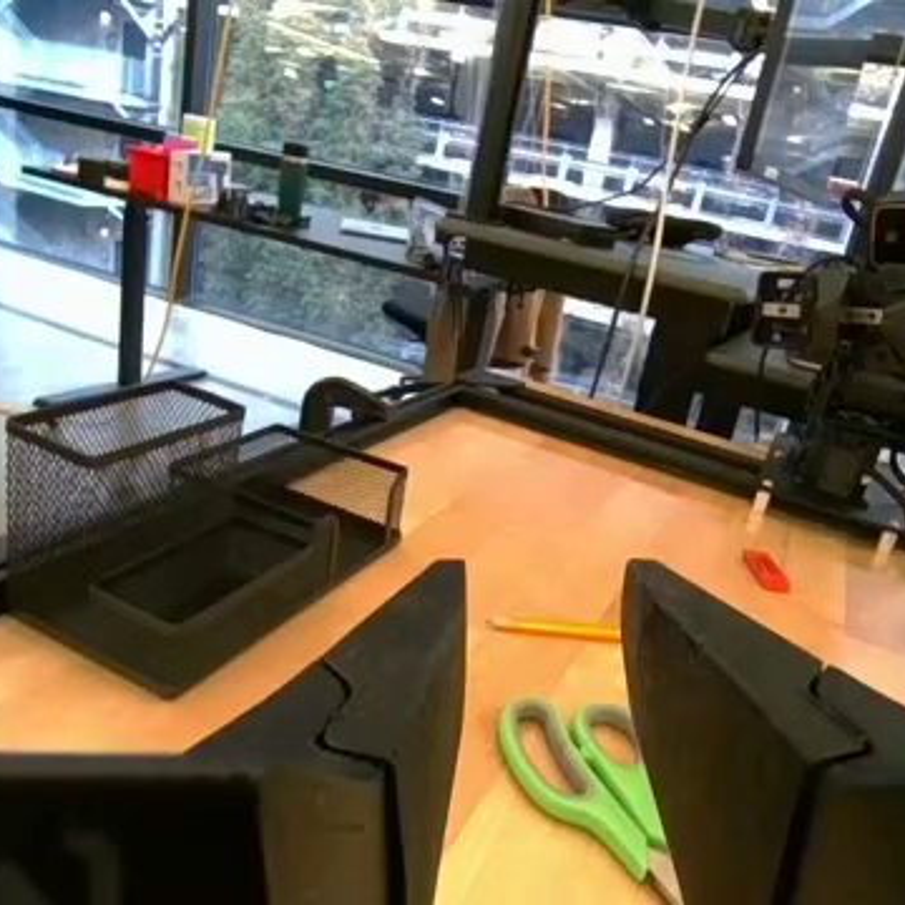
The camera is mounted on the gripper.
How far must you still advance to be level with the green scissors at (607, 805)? 171 millimetres
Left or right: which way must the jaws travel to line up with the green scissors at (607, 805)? Right
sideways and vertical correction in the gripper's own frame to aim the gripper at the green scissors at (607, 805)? Right: 45 millimetres, down: 193 millimetres
